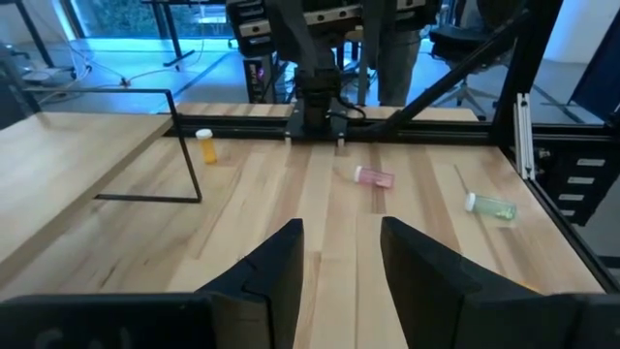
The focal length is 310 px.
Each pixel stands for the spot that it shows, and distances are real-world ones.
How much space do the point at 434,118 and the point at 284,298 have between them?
2.366 feet

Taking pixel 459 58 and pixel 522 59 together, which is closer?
pixel 522 59

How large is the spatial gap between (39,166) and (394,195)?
448 mm

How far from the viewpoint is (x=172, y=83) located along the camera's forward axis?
337.7 centimetres

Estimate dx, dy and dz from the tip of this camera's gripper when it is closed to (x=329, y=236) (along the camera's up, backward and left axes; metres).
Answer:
(-0.061, -0.319, -0.013)

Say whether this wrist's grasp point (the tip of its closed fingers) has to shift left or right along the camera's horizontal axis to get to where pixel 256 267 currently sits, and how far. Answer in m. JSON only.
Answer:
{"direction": "left", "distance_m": 0.023}

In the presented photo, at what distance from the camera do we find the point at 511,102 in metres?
0.565

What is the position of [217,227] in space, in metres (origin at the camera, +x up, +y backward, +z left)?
(-0.071, -0.447, 0.136)

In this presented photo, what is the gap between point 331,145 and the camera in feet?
2.082

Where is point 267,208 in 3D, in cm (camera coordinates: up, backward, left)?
(-4.8, -47.9, 6.9)

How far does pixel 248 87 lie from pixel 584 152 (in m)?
2.363

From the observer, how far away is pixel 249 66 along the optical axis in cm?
257.1

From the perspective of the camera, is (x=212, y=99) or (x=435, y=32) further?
(x=212, y=99)

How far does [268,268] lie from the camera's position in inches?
2.73

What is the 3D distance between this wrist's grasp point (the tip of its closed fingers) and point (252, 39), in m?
0.252

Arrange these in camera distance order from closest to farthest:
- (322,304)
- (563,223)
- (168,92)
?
(322,304) < (168,92) < (563,223)

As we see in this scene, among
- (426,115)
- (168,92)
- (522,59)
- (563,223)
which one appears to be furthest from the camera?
(426,115)

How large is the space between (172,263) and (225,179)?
0.185m

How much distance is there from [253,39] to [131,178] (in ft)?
1.286

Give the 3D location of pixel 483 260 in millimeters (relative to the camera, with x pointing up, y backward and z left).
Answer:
(-103, -387, -212)

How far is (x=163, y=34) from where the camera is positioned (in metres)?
4.240

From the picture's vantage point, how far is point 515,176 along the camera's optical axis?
53.0 centimetres

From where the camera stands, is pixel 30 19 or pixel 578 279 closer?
pixel 578 279

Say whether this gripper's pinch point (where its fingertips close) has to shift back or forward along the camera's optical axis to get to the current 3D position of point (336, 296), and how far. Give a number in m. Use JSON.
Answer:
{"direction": "forward", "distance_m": 0.241}

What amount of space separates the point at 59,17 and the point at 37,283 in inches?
201.31

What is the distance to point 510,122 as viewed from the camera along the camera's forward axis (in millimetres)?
582

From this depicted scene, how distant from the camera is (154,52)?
4.312m
